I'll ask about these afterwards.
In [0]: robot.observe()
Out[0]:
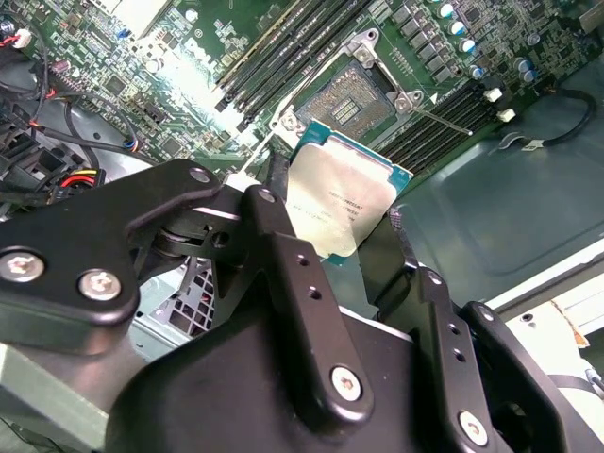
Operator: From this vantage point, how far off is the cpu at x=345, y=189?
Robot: 14 cm
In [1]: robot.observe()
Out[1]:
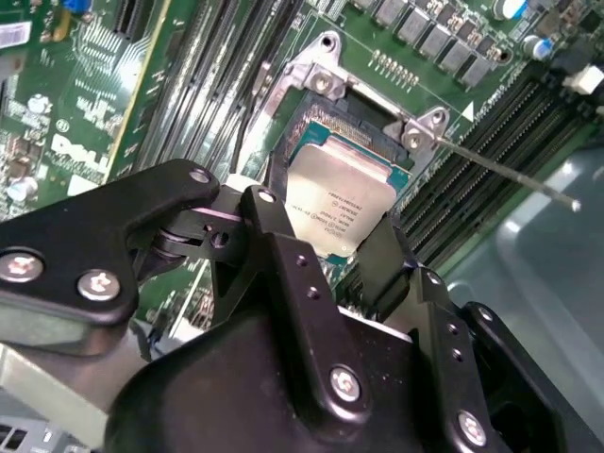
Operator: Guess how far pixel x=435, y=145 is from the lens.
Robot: 16 cm
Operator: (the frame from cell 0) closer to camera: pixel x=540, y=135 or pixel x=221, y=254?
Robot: pixel x=221, y=254
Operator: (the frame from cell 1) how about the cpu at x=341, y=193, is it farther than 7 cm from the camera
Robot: yes
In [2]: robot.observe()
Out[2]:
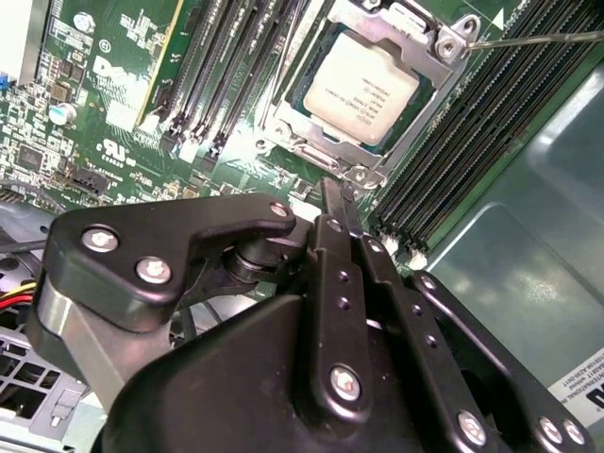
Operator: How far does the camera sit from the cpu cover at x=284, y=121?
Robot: 18 cm
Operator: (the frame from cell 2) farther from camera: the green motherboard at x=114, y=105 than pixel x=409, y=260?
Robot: no
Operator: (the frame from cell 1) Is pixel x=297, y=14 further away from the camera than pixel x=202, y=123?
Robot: no
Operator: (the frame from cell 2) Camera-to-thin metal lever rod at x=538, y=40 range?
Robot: 13 cm
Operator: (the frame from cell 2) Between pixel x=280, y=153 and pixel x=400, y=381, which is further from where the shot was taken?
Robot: pixel x=280, y=153
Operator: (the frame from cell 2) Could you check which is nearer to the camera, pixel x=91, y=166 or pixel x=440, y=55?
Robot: pixel x=440, y=55
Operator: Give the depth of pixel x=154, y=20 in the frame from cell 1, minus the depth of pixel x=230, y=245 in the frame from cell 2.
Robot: 3 cm
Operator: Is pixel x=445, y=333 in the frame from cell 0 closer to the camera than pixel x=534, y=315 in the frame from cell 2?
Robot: yes
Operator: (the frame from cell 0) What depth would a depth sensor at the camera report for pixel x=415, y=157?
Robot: 30 cm
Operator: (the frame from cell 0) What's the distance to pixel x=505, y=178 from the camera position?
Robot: 26 cm
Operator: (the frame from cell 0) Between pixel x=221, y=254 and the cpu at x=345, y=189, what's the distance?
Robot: 6 cm
